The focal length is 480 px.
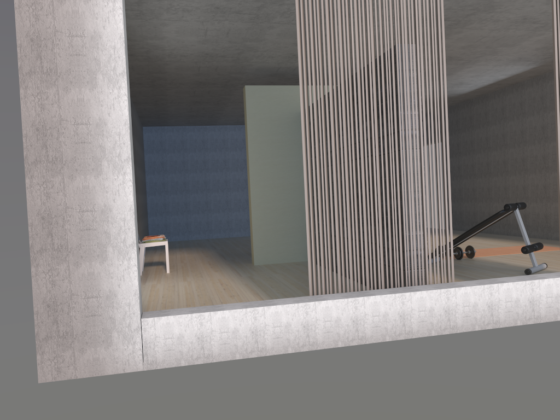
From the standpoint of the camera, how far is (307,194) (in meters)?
3.30

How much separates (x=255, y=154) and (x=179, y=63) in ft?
5.15

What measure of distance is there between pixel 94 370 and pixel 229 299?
186cm

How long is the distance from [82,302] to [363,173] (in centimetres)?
199

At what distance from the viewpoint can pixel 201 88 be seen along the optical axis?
791 centimetres

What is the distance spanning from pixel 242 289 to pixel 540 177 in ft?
19.6

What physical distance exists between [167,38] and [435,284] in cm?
391

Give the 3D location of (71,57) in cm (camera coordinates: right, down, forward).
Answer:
(-119, -87, 276)

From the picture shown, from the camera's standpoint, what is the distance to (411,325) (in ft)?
10.7

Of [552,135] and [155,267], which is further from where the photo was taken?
[552,135]

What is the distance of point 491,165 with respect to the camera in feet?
31.2

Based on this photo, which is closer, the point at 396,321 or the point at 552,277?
the point at 396,321

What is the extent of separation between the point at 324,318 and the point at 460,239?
3.16 m

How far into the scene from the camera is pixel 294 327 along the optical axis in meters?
3.08

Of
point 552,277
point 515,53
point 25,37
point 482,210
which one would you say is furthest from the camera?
point 482,210

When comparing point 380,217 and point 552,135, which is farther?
point 552,135

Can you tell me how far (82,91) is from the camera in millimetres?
2778

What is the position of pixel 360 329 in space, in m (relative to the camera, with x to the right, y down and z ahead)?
(0.52, 0.78, 3.17)

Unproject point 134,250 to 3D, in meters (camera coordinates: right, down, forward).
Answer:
(-0.85, 0.24, 2.85)

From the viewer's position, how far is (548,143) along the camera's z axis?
8.05m

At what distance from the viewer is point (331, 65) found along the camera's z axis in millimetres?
3340

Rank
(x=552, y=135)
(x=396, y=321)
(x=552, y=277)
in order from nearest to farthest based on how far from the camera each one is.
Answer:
(x=396, y=321) → (x=552, y=277) → (x=552, y=135)

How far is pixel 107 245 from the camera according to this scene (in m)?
2.82
